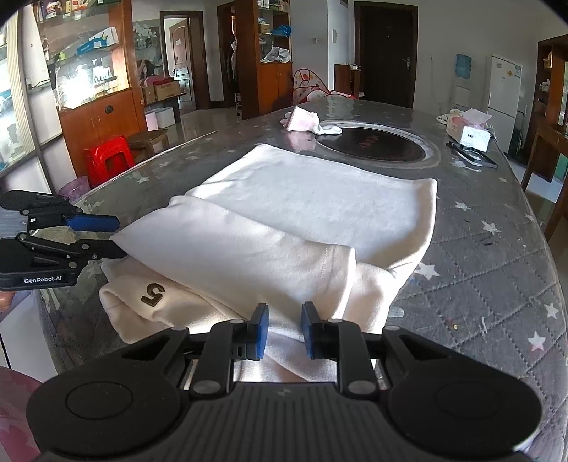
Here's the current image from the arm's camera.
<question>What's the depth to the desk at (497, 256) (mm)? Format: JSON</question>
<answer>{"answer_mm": 219}</answer>
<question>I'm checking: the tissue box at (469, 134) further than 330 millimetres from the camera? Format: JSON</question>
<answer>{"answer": true}</answer>
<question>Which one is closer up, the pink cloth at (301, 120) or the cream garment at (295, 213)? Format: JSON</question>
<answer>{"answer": "cream garment"}</answer>
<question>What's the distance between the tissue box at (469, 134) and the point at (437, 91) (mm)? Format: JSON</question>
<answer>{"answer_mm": 3940}</answer>
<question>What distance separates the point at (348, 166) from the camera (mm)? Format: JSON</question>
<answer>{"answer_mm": 360}</answer>
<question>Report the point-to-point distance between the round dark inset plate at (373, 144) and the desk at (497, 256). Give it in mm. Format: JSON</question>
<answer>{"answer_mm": 342}</answer>
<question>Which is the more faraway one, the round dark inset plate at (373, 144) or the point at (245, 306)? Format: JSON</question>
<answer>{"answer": "round dark inset plate at (373, 144)"}</answer>
